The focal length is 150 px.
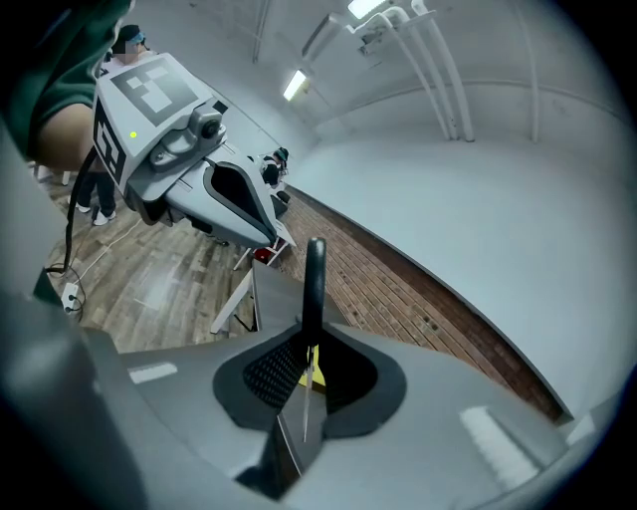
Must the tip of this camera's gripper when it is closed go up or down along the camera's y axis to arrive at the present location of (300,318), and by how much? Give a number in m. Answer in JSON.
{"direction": "down", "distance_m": 0.279}

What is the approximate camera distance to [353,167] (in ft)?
6.456

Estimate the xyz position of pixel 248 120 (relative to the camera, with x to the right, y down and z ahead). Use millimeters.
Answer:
(-1769, -3418, 3012)

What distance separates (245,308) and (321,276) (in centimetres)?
166.7

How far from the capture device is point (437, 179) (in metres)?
1.003

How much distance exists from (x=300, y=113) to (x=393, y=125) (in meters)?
2.743

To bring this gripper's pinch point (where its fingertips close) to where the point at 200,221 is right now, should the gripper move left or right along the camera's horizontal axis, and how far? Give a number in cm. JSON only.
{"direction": "left", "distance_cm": 8.8}

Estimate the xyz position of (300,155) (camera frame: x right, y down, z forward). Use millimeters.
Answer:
(-464, -2745, 3935)

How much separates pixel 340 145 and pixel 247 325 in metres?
3.417

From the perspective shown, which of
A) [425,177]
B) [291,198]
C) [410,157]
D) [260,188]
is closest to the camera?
[260,188]

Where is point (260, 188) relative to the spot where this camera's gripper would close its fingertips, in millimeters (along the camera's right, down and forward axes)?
(-51, -118, 39)

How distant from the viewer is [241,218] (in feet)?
0.411

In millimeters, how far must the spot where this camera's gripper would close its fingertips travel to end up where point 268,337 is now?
34

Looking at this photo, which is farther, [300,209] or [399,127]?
[300,209]

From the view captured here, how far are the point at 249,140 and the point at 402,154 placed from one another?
379.9 centimetres

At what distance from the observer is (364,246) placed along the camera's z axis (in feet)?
4.613

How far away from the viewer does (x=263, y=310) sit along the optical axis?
0.605 metres

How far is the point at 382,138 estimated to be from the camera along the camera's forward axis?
5.987 ft

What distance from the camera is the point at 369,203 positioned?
1.436 meters

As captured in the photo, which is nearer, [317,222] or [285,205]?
[317,222]

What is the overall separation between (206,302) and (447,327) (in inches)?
73.21

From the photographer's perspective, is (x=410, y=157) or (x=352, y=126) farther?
(x=352, y=126)

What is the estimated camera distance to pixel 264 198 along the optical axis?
14.7cm

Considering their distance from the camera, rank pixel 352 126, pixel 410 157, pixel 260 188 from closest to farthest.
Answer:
pixel 260 188, pixel 410 157, pixel 352 126

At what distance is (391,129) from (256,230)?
271.9cm

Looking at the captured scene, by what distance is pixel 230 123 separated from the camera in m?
2.881

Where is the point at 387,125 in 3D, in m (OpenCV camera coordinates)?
(1.186, -2.091, 1.939)
